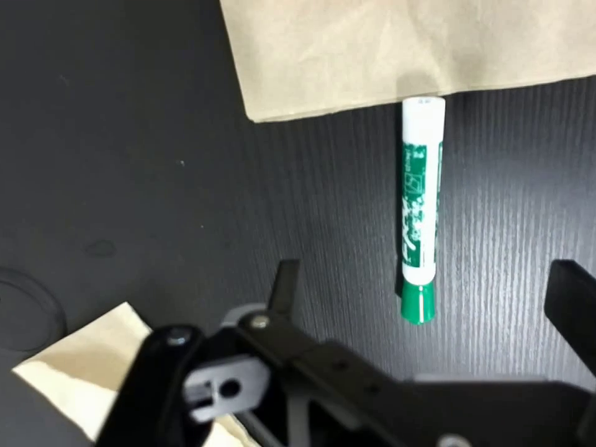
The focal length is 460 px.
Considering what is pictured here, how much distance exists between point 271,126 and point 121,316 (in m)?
0.154

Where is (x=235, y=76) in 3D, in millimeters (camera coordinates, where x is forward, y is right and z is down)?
(210, -28, -67)

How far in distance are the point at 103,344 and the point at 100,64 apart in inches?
6.63

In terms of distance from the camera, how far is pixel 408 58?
19.2 cm

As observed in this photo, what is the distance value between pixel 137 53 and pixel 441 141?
0.470 feet

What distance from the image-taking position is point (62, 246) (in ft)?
0.885

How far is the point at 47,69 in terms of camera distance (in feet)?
0.734

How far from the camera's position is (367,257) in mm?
241

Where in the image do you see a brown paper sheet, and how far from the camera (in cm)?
[420, 49], 19.0 cm

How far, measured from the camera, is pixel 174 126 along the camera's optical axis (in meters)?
0.226

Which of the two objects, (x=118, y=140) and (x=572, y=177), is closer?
(x=572, y=177)

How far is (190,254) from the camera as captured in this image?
0.849 feet

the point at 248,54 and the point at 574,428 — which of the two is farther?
the point at 248,54

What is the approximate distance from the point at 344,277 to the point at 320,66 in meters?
0.112

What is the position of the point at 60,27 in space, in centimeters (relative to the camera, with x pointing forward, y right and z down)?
(21.4, -10.5, -8.7)

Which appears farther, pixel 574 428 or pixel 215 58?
pixel 215 58

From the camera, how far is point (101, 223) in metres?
0.259

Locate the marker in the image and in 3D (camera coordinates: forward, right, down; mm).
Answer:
[422, 205], at (210, 59, -9)

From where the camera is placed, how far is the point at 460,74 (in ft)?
0.628
